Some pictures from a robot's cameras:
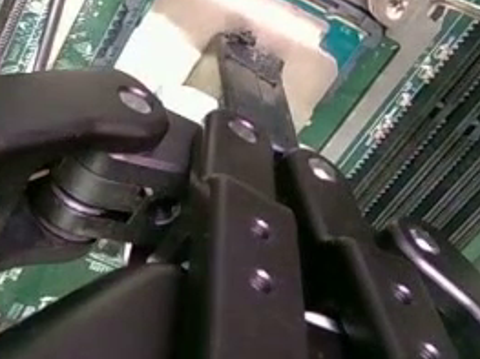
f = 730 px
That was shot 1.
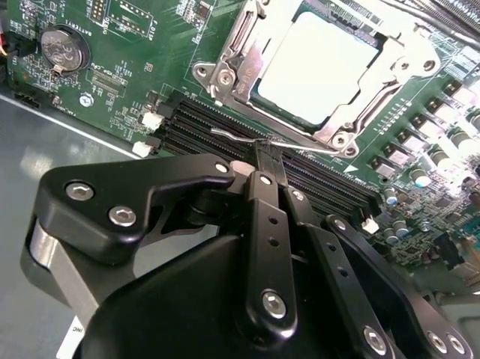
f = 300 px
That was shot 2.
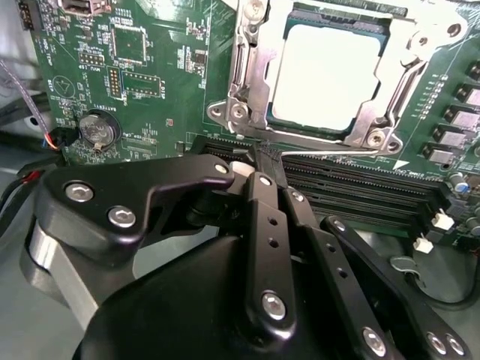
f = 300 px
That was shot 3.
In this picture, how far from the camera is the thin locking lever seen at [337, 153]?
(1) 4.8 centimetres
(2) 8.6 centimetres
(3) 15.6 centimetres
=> (3)
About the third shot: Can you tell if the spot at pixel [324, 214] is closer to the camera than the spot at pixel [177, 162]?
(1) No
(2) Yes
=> (1)
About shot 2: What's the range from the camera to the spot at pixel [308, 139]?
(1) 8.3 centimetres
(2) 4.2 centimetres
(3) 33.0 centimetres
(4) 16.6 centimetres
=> (4)
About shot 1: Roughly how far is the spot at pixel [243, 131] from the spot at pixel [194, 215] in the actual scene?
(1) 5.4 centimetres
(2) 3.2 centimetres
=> (2)
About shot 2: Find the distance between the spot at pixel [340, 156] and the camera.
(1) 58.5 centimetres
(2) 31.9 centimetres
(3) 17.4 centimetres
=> (3)
